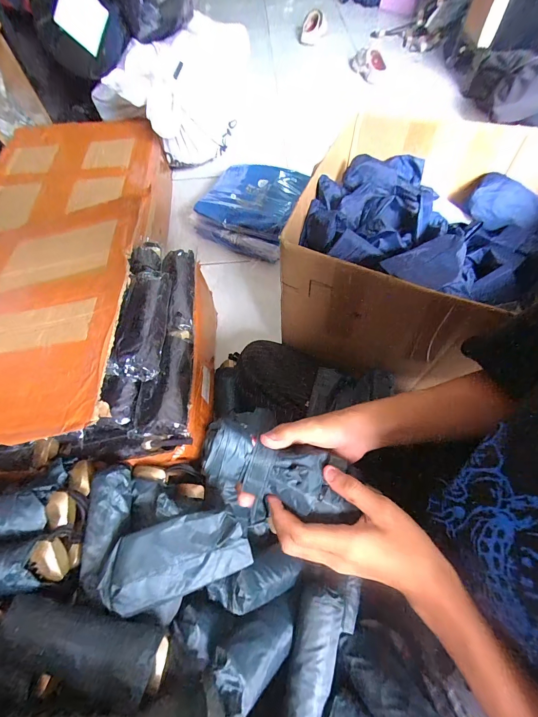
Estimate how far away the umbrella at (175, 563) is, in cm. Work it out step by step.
Edges: (97, 589), (244, 533)
True span ~ 18.1 cm
Span in pixels = sqrt((244 - 97)**2 + (589 - 533)**2) = 157 px
Focal length ~ 310 px
Distance = focal length * true span / span in pixels = 310 * 18.1 / 157 = 35.7 cm
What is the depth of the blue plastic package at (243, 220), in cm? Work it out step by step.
Edges: (193, 207), (279, 240)
True span ~ 26.3 cm
Span in pixels = sqrt((279 - 193)**2 + (240 - 207)**2) = 92 px
Distance = focal length * true span / span in pixels = 310 * 26.3 / 92 = 88.6 cm
